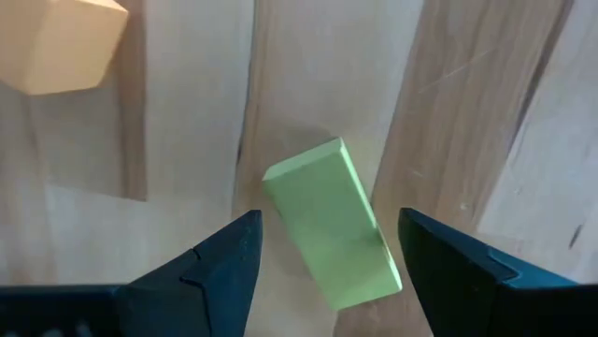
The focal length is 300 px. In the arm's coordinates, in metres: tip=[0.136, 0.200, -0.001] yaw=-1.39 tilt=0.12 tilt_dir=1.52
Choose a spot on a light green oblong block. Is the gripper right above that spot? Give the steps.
Light green oblong block: at (333, 225)
Going straight down, the gripper lands at: (333, 220)
Error right in the image ≈ 0.000 m
Error up in the image ≈ 0.001 m
Image right, in the arm's axes = (cos(yaw), sin(yaw)) = (cos(-1.39), sin(-1.39)) = (0.180, -0.984)
Image up, in the arm's axes = (-sin(yaw), cos(yaw)) = (0.984, 0.180)
Move = error right · image right + error up · image up = 0.000 · (0.180, -0.984) + 0.001 · (0.984, 0.180) = (0.001, 0.000) m
Target = tip + move = (0.136, 0.200) + (0.001, 0.000) = (0.137, 0.200) m
Length of the move = √(0.001² + 0.000²) = 0.001 m
Lined up (within 0.02 m)? 0.001 < 0.02, so yes
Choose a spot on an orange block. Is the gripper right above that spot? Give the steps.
Orange block: at (61, 42)
Going straight down, the gripper lands at: (333, 220)
Error right in the image ≈ -0.079 m
Error up in the image ≈ 0.059 m
Image right, in the arm's axes = (cos(yaw), sin(yaw)) = (cos(-1.39), sin(-1.39)) = (0.180, -0.984)
Image up, in the arm's axes = (-sin(yaw), cos(yaw)) = (0.984, 0.180)
Move = error right · image right + error up · image up = -0.079 · (0.180, -0.984) + 0.059 · (0.984, 0.180) = (0.044, 0.088) m
Target = tip + move = (0.136, 0.200) + (0.044, 0.088) = (0.180, 0.288) m
Length of the move = √(0.044² + 0.088²) = 0.098 m
Lined up (within 0.02 m)? 0.098 ≥ 0.02, so no
